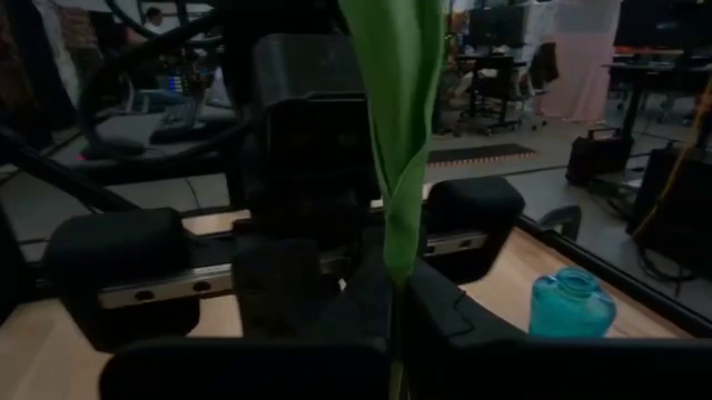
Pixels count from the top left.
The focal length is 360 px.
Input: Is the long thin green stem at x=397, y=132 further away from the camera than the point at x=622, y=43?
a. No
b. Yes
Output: a
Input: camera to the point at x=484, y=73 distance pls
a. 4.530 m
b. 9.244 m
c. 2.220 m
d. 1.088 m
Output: a
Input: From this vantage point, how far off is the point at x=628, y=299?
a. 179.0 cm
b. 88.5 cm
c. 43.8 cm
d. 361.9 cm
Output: c
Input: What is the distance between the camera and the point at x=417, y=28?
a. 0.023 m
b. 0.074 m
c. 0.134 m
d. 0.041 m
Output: b
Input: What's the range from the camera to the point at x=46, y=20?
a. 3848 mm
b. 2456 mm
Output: a
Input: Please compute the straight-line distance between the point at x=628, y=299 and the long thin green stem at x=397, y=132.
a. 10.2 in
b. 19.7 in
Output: b
